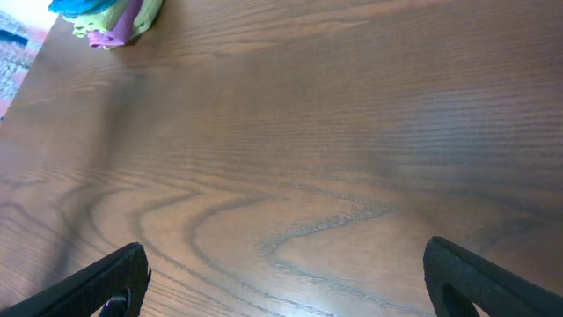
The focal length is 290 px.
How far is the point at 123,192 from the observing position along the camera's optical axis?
0.37 m

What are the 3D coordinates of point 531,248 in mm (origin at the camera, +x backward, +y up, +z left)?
(-159, -52, -142)

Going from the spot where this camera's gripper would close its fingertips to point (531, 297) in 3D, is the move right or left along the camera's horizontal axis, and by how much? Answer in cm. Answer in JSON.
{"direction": "right", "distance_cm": 5.3}

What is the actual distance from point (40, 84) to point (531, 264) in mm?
959

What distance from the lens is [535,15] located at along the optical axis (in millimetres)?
202

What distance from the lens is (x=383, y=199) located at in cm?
20.9

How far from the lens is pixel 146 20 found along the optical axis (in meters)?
0.50

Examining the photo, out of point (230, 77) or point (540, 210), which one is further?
point (230, 77)

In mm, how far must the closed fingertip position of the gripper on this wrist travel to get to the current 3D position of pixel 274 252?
148

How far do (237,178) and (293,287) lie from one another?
4.56 inches

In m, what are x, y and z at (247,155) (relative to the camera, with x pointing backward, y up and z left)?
(-0.289, 0.002, 0.031)

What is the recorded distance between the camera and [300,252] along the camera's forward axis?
225mm

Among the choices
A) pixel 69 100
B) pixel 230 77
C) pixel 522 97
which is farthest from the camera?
pixel 69 100

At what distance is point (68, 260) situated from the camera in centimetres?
37.9

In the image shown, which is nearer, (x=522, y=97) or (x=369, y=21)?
(x=522, y=97)

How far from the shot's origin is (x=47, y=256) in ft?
1.34

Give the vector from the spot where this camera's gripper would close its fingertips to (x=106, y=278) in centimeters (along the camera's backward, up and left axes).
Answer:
(1.8, 0.2, 4.7)

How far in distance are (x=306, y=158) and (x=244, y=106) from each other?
106 mm

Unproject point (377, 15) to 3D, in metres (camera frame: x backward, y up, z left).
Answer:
(-0.271, 0.135, -0.095)

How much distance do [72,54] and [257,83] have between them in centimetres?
61.2

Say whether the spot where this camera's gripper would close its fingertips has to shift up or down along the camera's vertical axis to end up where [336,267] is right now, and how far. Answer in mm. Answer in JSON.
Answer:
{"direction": "down", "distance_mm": 45}

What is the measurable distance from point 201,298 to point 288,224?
10.7 centimetres

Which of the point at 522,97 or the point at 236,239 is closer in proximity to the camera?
the point at 522,97

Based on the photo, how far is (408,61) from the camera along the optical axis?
23.8 centimetres

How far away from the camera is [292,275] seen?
222mm

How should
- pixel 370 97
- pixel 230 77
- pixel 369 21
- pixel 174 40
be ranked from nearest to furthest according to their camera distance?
1. pixel 370 97
2. pixel 369 21
3. pixel 230 77
4. pixel 174 40

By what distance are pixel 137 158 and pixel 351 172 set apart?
11.50 inches
